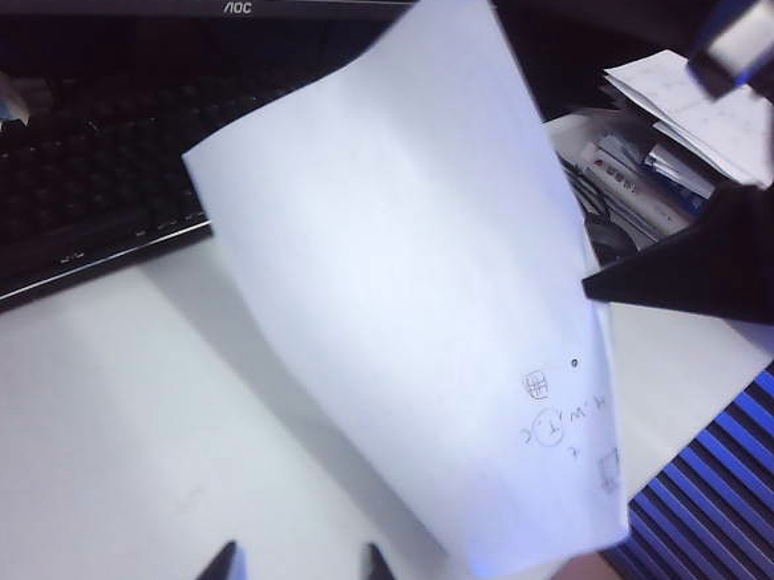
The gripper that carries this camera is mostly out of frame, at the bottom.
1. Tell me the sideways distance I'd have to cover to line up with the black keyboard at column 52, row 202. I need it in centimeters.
20 left
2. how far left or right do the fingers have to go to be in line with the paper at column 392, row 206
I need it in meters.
0.02 right
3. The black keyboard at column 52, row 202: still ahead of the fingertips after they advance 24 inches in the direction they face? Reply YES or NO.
NO
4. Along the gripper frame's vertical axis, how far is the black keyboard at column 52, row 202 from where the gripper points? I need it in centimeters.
5 down
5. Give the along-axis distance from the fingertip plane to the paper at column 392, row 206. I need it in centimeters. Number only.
19
